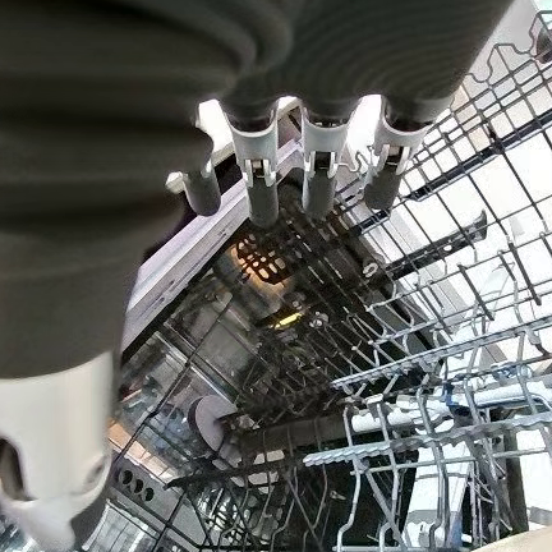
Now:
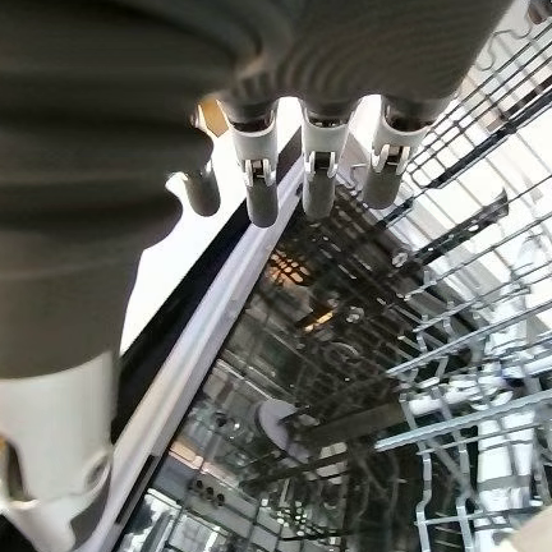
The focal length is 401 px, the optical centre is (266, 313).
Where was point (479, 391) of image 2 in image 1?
[423, 415]
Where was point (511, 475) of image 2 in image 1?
[440, 510]
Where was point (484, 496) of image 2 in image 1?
[409, 528]
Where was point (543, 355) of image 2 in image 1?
[493, 386]
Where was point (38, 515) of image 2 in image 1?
on the gripper
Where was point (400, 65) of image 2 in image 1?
on the gripper
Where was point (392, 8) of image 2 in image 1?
on the gripper
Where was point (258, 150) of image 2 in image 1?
on the gripper
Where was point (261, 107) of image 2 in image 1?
on the gripper
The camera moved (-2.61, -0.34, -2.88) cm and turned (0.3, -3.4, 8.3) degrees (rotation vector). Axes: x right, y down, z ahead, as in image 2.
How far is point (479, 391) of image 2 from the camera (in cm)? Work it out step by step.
Same point in image 1: (423, 415)
Lens distortion: small
Corrected for the turn = (423, 415) rotated by (-0.3, 3.4, -8.3) degrees = (465, 394)
Disparity in x = 465 − 479 = -14 px
Pixels from centre = 465 − 266 = 199 px
Depth = (focal length × move right − pixels from centre × move ahead) / disparity = (401 × (-2.61) − 199 × (-2.88)) / (-14) = (-1046.61 − (-573.12)) / (-14) = -473.49 / (-14) = 33.8 cm
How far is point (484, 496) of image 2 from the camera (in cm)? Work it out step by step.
Same point in image 1: (409, 528)
Lens distortion: small
Corrected for the turn = (409, 528) rotated by (-0.3, 3.4, -8.3) degrees = (468, 511)
Disparity in x = 468 − 484 = -16 px
Pixels from centre = 468 − 266 = 202 px
Depth = (focal length × move right − pixels from centre × move ahead) / disparity = (401 × (-2.61) − 202 × (-2.88)) / (-16) = (-1046.61 − (-581.76)) / (-16) = -464.85 / (-16) = 29.1 cm
